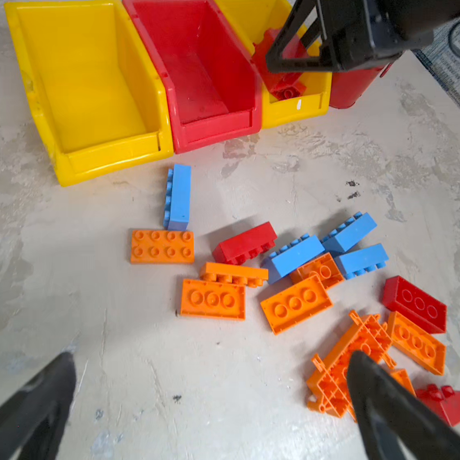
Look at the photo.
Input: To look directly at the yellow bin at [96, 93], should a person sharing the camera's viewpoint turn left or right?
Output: left
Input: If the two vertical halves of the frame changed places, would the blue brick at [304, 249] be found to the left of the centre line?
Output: yes
